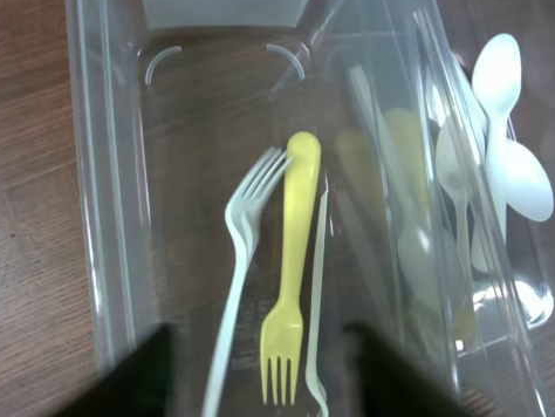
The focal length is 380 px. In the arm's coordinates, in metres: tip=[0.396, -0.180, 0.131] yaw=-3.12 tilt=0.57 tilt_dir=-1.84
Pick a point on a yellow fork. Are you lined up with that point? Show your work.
Yellow fork: pixel (282, 323)
Where the gripper would land: (226, 281)
Gap right in the picture: about 0.034 m
Gap up in the picture: about -0.026 m
Picture right, in the arm's axes = (cos(yaw), sin(yaw)) = (cos(-3.12), sin(-3.12)) = (-1.000, -0.022)
Picture up, in the arm's axes = (-sin(yaw), cos(yaw)) = (0.022, -1.000)
Move = gap right * picture right + gap up * picture up = 0.034 * (-1.000, -0.022) + (-0.026) * (0.022, -1.000) = (-0.035, 0.025) m
Goal = tip + move = (0.396, -0.180) + (-0.035, 0.025) = (0.361, -0.155) m
Length of the move = sqrt((-0.035)^2 + 0.025^2) = 0.043 m
Lined up (within 0.02 m)? 0.043 >= 0.02, so no
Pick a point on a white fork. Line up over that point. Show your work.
White fork: pixel (246, 205)
Where the gripper would land: (226, 281)
Gap right in the picture: about 0.012 m
Gap up in the picture: about 0.047 m
Picture right, in the arm's axes = (cos(yaw), sin(yaw)) = (cos(-3.12), sin(-3.12)) = (-1.000, -0.022)
Picture up, in the arm's axes = (-sin(yaw), cos(yaw)) = (0.022, -1.000)
Move = gap right * picture right + gap up * picture up = 0.012 * (-1.000, -0.022) + 0.047 * (0.022, -1.000) = (-0.011, -0.047) m
Goal = tip + move = (0.396, -0.180) + (-0.011, -0.047) = (0.385, -0.227) m
Length of the move = sqrt((-0.011)^2 + (-0.047)^2) = 0.048 m
Lined up before the move (within 0.02 m)? 0.048 >= 0.02, so no
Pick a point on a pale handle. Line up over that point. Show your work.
Pale handle: pixel (303, 148)
Where the gripper would land: (226, 281)
Gap right in the picture: about 0.047 m
Gap up in the picture: about 0.083 m
Picture right, in the arm's axes = (cos(yaw), sin(yaw)) = (cos(-3.12), sin(-3.12)) = (-1.000, -0.022)
Picture up, in the arm's axes = (-sin(yaw), cos(yaw)) = (0.022, -1.000)
Move = gap right * picture right + gap up * picture up = 0.047 * (-1.000, -0.022) + 0.083 * (0.022, -1.000) = (-0.045, -0.084) m
Goal = tip + move = (0.396, -0.180) + (-0.045, -0.084) = (0.351, -0.264) m
Length of the move = sqrt((-0.045)^2 + (-0.084)^2) = 0.095 m
Lined up before the move (within 0.02 m)? 0.095 >= 0.02, so no
